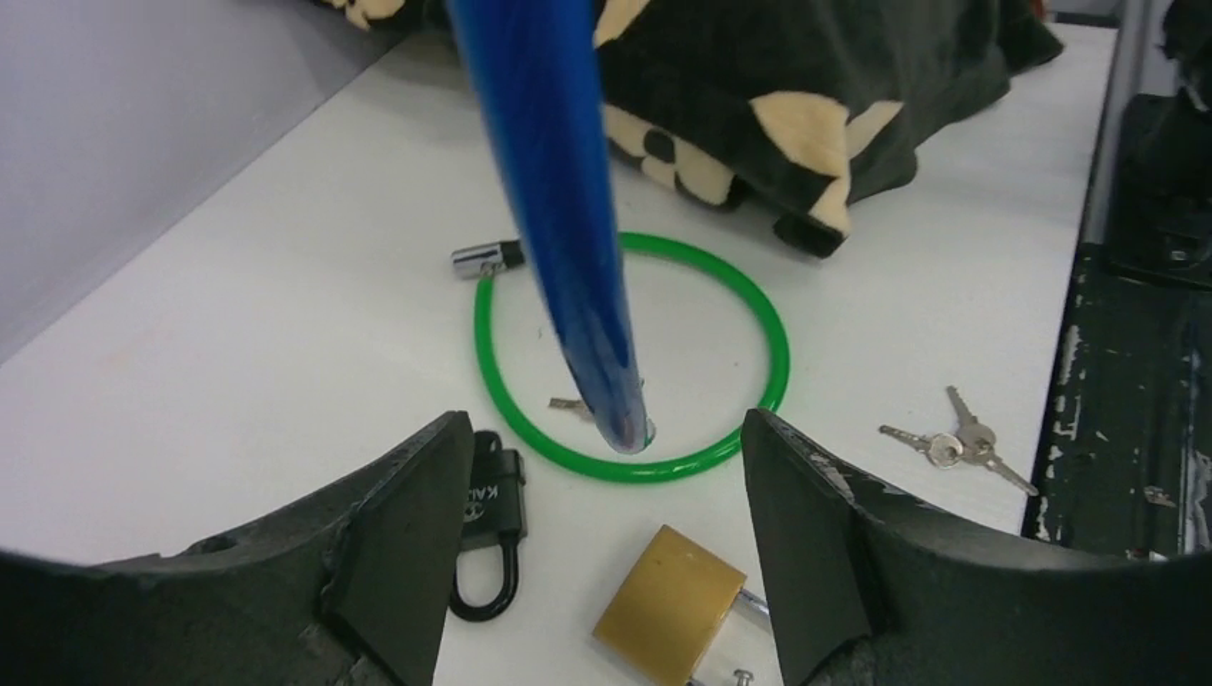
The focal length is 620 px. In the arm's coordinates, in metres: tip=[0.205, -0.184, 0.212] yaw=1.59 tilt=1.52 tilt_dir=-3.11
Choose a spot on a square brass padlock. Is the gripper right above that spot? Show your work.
Square brass padlock: pixel (662, 618)
Spot straight below the gripper: (671, 612)
Offset right in the picture ~ -0.005 m
Offset up in the picture ~ -0.003 m
Picture right, in the arm's axes = (cos(yaw), sin(yaw)) = (cos(1.59), sin(1.59)) = (-0.019, 1.000)
Picture up, in the arm's axes = (-sin(yaw), cos(yaw)) = (-1.000, -0.019)
Move = offset right * picture right + offset up * picture up = -0.005 * (-0.019, 1.000) + (-0.003) * (-1.000, -0.019) = (0.003, -0.005) m
Goal = tip + move = (0.205, -0.184) + (0.003, -0.005) = (0.208, -0.189) m
Length of the move = sqrt(0.003**2 + (-0.005)**2) = 0.006 m
Lined up (within 0.02 m)? 0.006 < 0.02, so yes
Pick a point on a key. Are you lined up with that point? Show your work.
Key: pixel (941, 446)
Spot straight below the gripper: (671, 612)
Offset right in the picture ~ 0.155 m
Offset up in the picture ~ 0.085 m
Picture right, in the arm's axes = (cos(yaw), sin(yaw)) = (cos(1.59), sin(1.59)) = (-0.019, 1.000)
Picture up, in the arm's axes = (-sin(yaw), cos(yaw)) = (-1.000, -0.019)
Move = offset right * picture right + offset up * picture up = 0.155 * (-0.019, 1.000) + 0.085 * (-1.000, -0.019) = (-0.088, 0.153) m
Goal = tip + move = (0.205, -0.184) + (-0.088, 0.153) = (0.117, -0.031) m
Length of the move = sqrt((-0.088)**2 + 0.153**2) = 0.177 m
Lined up (within 0.02 m)? 0.177 >= 0.02, so no
